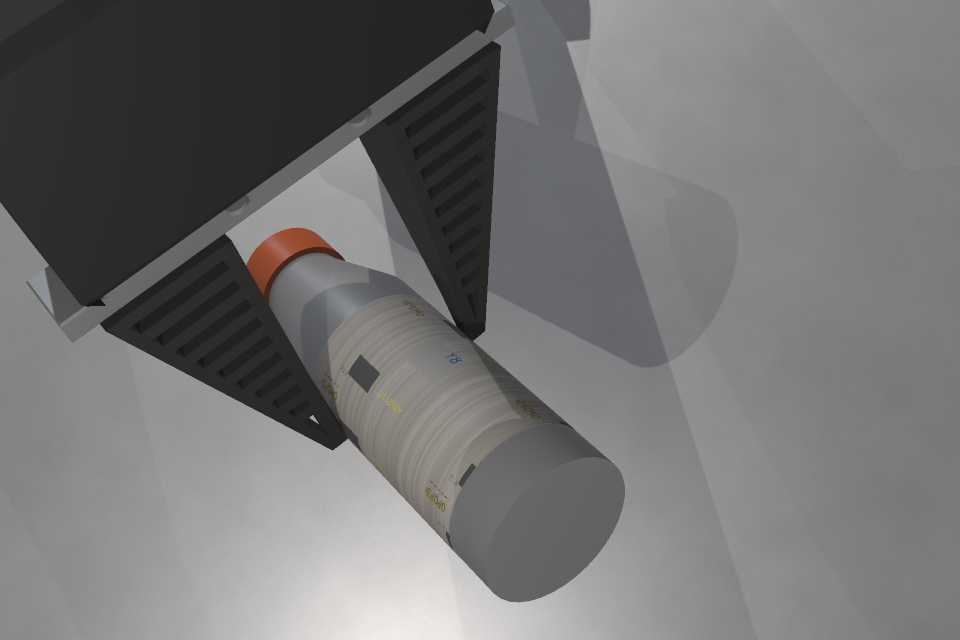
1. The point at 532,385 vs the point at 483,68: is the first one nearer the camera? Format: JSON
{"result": false}
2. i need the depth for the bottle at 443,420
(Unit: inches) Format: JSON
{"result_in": 13}
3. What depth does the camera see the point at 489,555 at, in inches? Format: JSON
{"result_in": 12}
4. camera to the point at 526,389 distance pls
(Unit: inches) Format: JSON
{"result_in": 14}
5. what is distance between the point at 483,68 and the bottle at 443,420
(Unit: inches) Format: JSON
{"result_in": 3}
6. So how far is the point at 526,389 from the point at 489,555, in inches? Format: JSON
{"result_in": 2}
